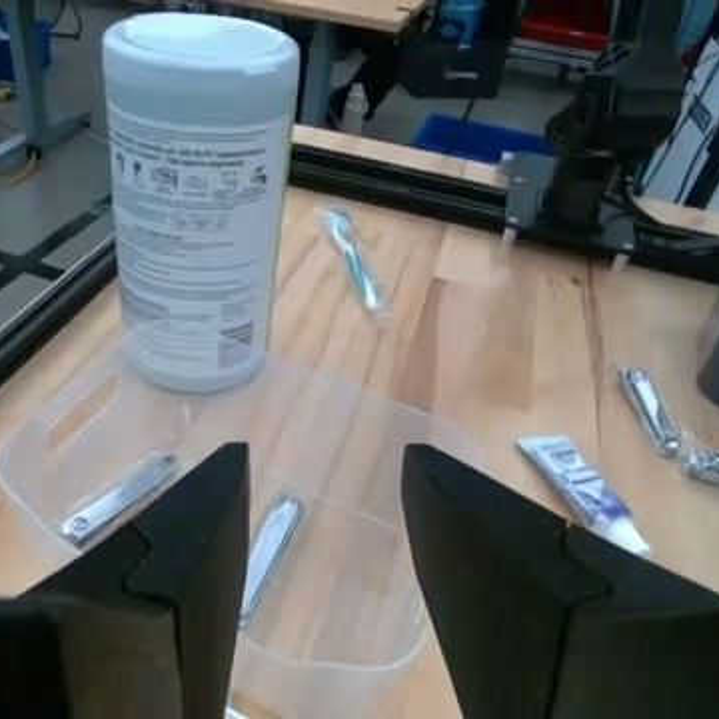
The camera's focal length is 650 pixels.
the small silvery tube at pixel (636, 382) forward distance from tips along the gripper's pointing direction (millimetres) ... 343
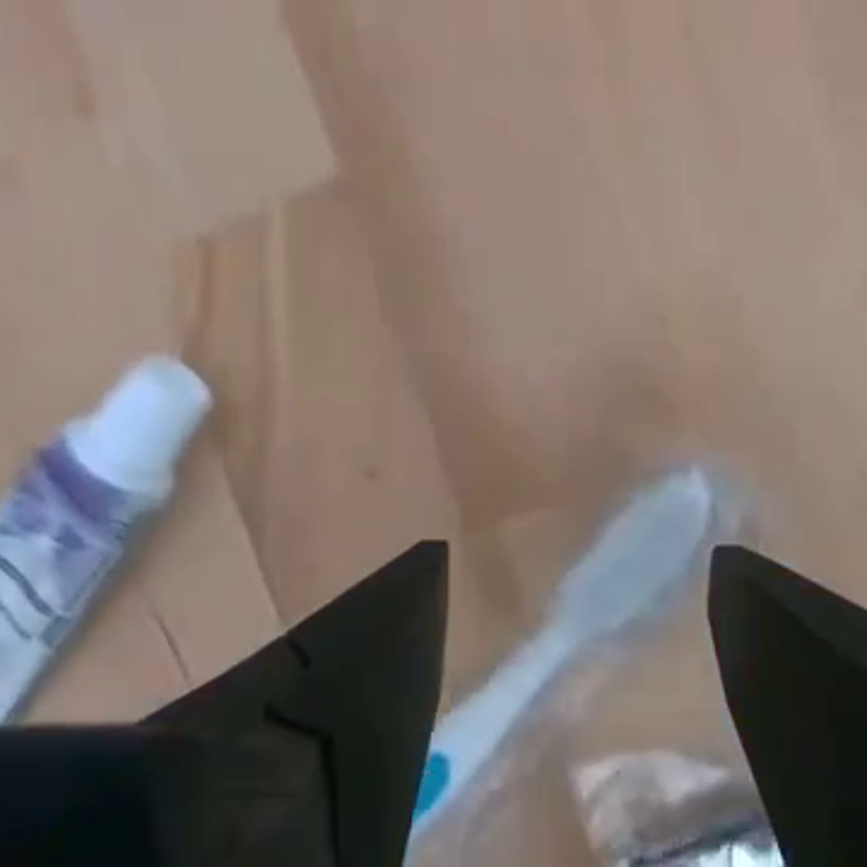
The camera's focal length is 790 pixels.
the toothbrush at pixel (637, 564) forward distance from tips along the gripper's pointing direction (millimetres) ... 31
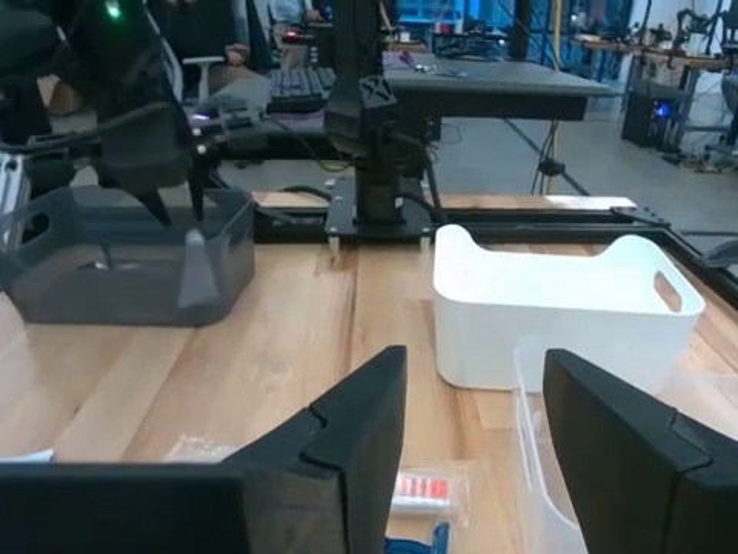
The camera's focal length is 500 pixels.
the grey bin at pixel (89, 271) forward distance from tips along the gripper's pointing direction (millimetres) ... 283
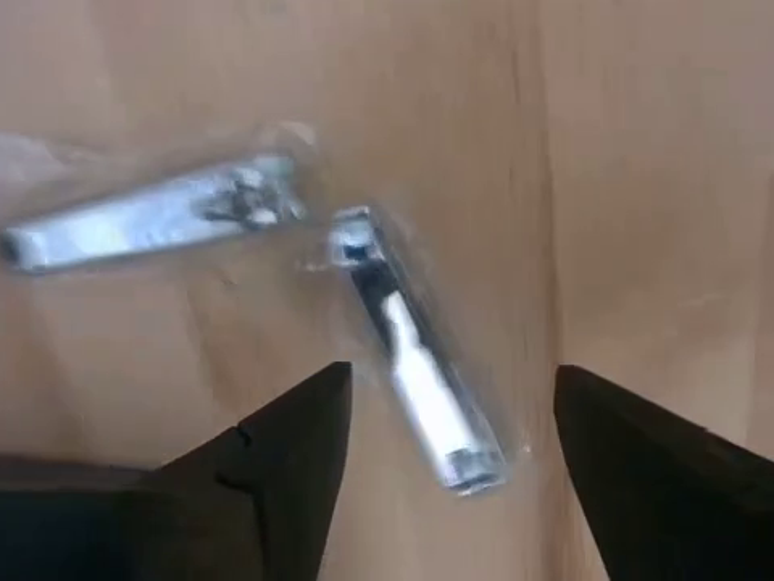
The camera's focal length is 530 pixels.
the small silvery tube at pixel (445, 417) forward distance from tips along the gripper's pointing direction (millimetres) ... 25
